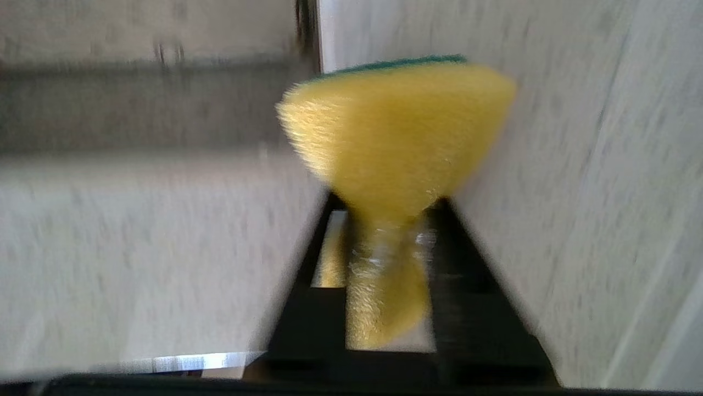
[request] checking depth order, point <85, 314> or point <340, 22> nearer the camera?
[reply] Pretty sure it's point <340, 22>.
[request] Tell me the distance between the camera and point <35, 238>. In inches, please.
[reply] About 5.4 inches from the camera.
[request] how far between point <590, 94> and point <340, 22>
In inches, please.
[reply] Roughly 3.6 inches in a straight line.
[request] Find the distance between point <590, 94> and the camera. In inches, please.
[reply] Point <590, 94> sits about 4.9 inches away.
[request] Point <165, 352> is how far from point <22, 190> in inches?
[reply] Just about 3.6 inches.
